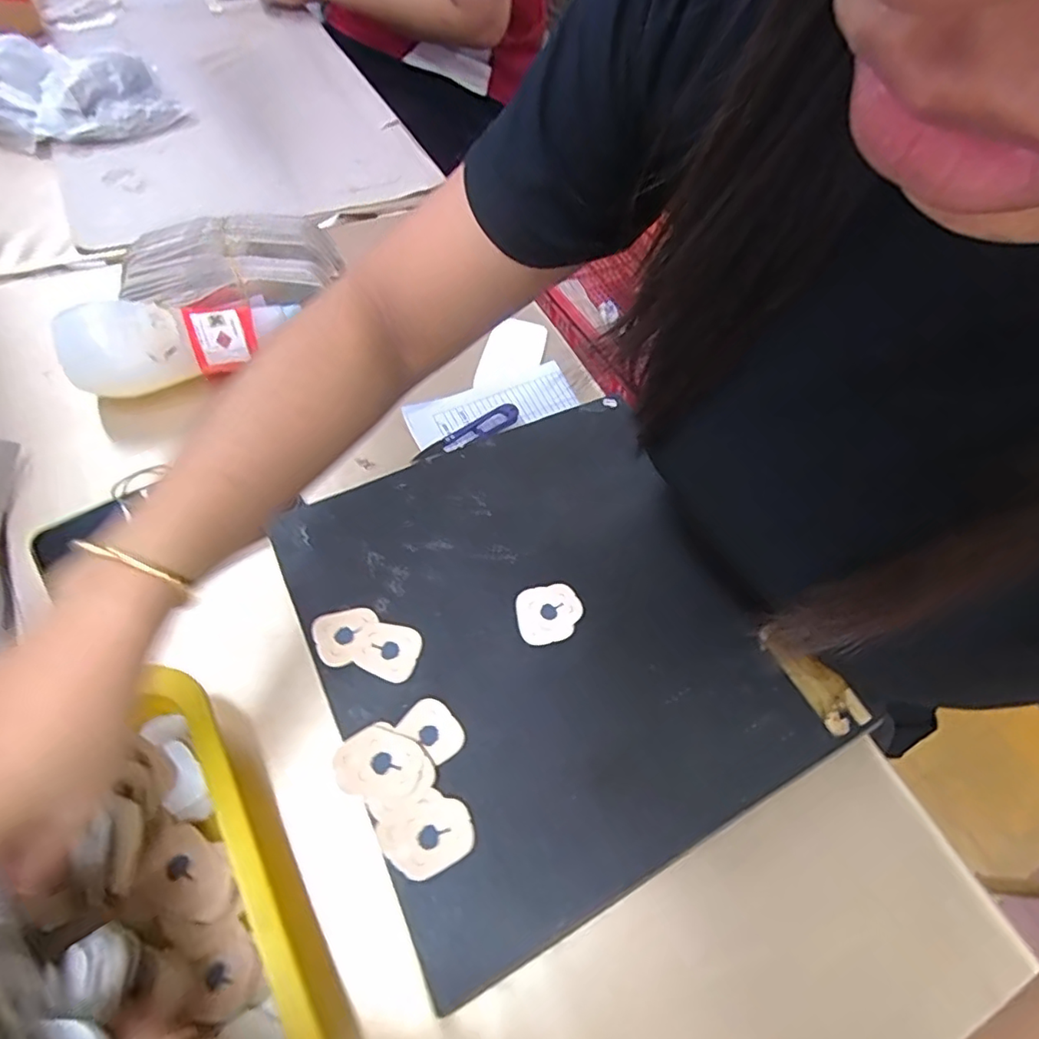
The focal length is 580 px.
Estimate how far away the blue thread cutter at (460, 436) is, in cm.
48.3
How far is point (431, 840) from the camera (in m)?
0.299
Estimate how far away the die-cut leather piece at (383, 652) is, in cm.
35.3
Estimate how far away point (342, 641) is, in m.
0.354
